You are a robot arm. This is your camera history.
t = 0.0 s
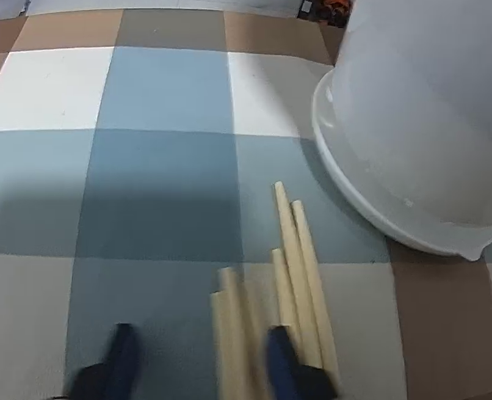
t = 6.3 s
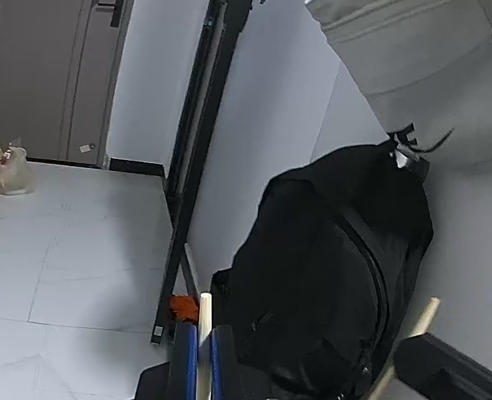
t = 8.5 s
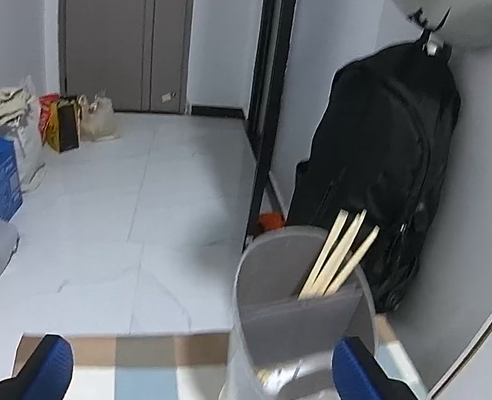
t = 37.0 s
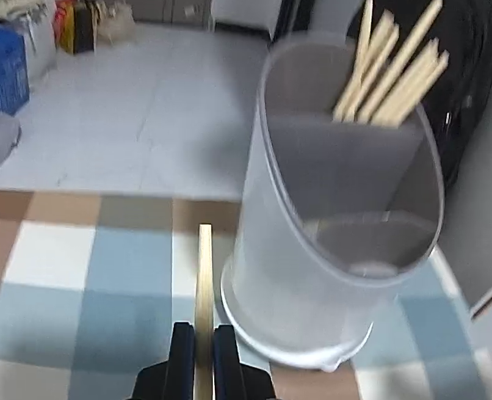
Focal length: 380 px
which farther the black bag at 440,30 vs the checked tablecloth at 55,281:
the black bag
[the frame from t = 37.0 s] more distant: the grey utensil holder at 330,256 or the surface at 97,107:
the surface at 97,107
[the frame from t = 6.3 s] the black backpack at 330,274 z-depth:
34.5 cm
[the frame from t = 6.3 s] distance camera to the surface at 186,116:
205.8 cm
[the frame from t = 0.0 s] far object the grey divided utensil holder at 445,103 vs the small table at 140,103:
the small table
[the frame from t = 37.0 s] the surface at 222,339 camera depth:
10.4 cm
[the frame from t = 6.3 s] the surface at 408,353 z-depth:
12.2 cm
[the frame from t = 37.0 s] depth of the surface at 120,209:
31.2 cm
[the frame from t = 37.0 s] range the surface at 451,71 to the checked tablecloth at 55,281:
42.7 cm
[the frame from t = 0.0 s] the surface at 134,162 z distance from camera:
15.3 cm
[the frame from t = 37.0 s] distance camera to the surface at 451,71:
34.9 cm
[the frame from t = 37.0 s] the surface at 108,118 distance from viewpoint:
121.0 cm
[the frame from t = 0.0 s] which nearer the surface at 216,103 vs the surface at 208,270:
the surface at 208,270
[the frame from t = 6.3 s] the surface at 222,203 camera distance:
115.4 cm
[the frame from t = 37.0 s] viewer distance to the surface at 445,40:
34.0 cm
